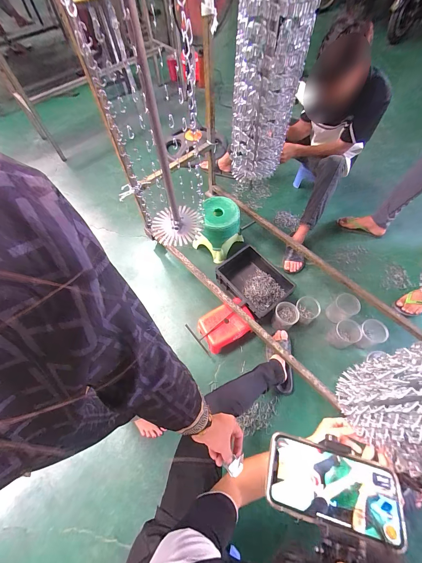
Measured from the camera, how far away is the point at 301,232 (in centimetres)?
139.5

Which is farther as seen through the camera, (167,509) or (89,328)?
(167,509)

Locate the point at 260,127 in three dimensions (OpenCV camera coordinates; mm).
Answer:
(200, -621, 992)

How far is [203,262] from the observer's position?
1.482 metres

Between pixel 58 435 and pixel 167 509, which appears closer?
pixel 58 435

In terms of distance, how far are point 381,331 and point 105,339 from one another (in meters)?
1.255

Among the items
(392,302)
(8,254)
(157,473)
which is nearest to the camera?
(8,254)

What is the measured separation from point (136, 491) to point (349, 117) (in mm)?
1975

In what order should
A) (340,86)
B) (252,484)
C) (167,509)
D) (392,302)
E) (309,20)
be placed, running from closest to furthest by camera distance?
(252,484)
(167,509)
(309,20)
(392,302)
(340,86)

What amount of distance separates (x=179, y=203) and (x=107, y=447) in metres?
1.067

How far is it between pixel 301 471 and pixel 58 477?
1.167 meters

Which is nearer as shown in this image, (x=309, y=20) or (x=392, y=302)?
(x=309, y=20)

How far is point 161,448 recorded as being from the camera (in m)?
1.017

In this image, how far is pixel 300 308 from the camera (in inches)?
47.92

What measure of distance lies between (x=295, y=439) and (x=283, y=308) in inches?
34.78

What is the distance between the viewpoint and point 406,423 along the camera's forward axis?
1.457 feet

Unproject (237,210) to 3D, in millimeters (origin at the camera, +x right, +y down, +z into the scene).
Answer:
(139, -372, 1289)

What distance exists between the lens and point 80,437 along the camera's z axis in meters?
0.599

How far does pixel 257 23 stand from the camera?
84.3 cm

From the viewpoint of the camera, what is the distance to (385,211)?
1439 millimetres

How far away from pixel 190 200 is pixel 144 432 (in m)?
0.984

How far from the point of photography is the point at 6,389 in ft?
0.636

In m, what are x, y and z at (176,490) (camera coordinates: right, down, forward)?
(-0.098, 0.598, 0.703)
